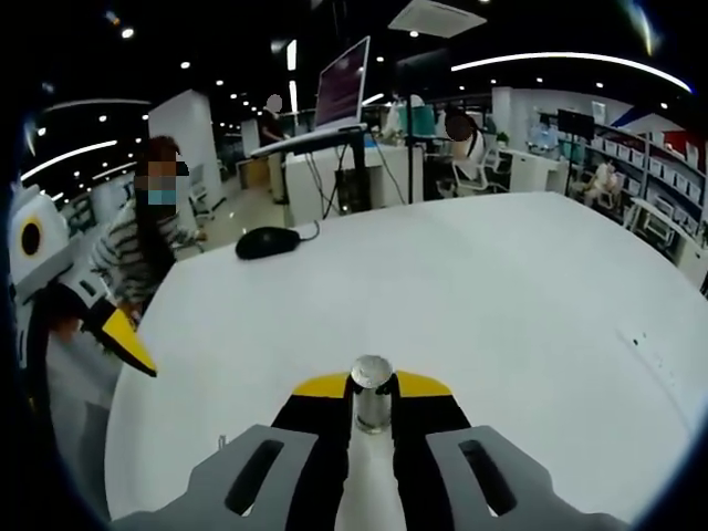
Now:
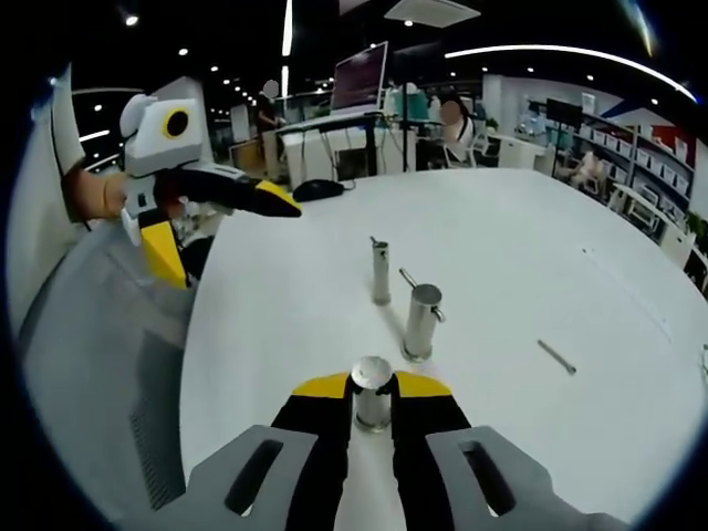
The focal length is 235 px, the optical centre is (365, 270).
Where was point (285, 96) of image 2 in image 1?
[295, 112]
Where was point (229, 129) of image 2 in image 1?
[240, 144]
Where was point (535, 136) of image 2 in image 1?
[548, 150]
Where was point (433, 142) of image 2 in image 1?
[441, 159]
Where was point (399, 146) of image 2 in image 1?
[405, 164]
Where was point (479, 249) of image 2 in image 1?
[479, 383]
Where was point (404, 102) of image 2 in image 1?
[408, 116]
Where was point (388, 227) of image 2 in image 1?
[334, 325]
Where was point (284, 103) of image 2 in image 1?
[295, 119]
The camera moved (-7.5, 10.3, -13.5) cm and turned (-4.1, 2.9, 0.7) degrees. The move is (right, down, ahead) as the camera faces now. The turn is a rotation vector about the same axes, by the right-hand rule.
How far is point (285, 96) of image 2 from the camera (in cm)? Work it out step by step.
In image 1: (295, 112)
Lens distortion: too large to triangulate
Depth by eye ≈ 387.3 cm
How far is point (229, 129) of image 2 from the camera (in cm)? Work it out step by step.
In image 1: (240, 144)
Lens distortion: too large to triangulate
Depth by eye ≈ 373.6 cm
